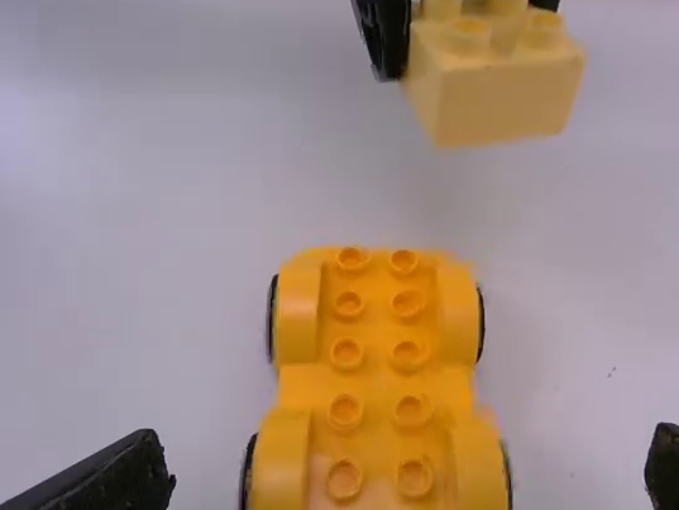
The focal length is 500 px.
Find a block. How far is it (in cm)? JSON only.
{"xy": [493, 76], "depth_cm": 10.0}
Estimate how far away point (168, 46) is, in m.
0.263
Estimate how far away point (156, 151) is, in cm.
21.1
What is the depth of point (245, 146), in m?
0.217
